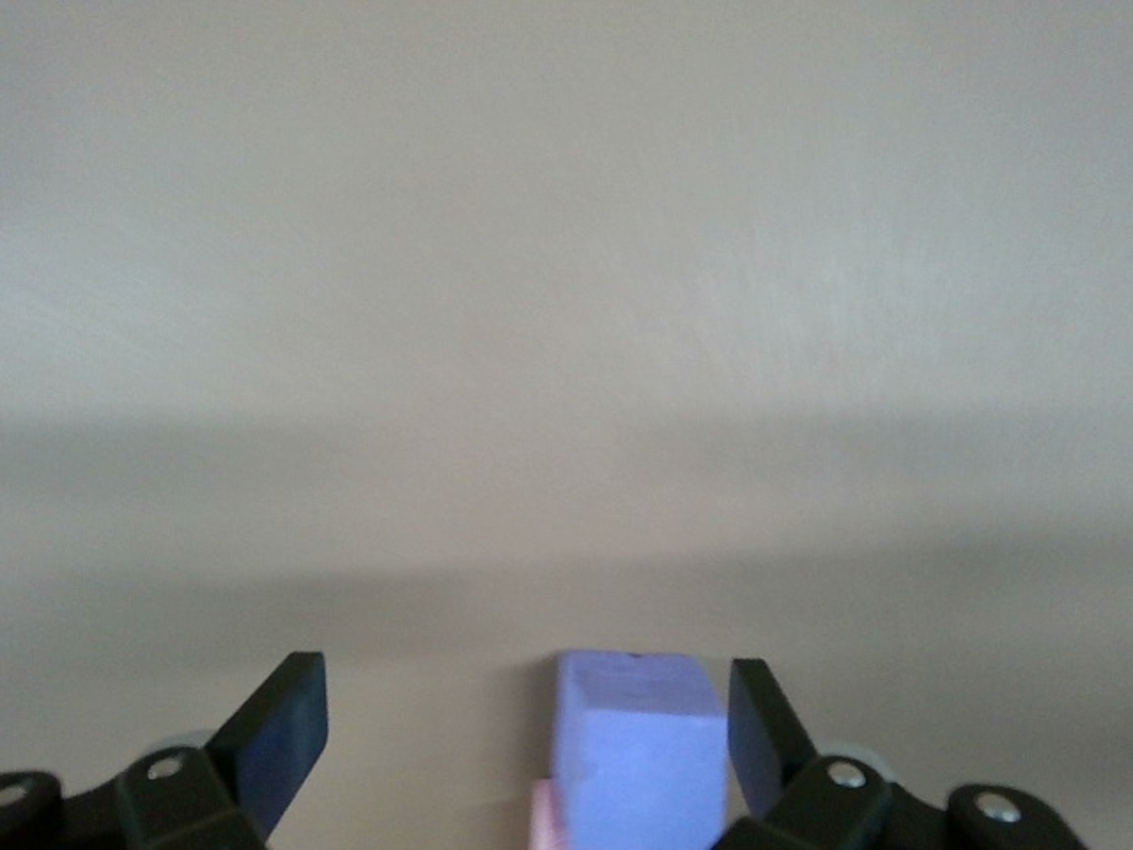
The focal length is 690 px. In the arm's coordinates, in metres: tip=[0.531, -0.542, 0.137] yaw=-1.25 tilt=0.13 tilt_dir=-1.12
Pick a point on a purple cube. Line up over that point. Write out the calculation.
Purple cube: at (638, 753)
Going straight down, the gripper lands at: (509, 551)
Gap right in the picture ~ 0.044 m
Gap up in the picture ~ -0.061 m
Picture right, in the arm's axes = (cos(yaw), sin(yaw)) = (cos(-1.25), sin(-1.25)) = (0.315, -0.949)
Picture up, in the arm's axes = (-sin(yaw), cos(yaw)) = (0.949, 0.315)
Move = gap right * picture right + gap up * picture up = 0.044 * (0.315, -0.949) + (-0.061) * (0.949, 0.315) = (-0.044, -0.061) m
Target = tip + move = (0.531, -0.542) + (-0.044, -0.061) = (0.487, -0.603) m
Length of the move = sqrt((-0.044)**2 + (-0.061)**2) = 0.075 m
Lined up before moving (within 0.02 m)? 0.075 >= 0.02, so no
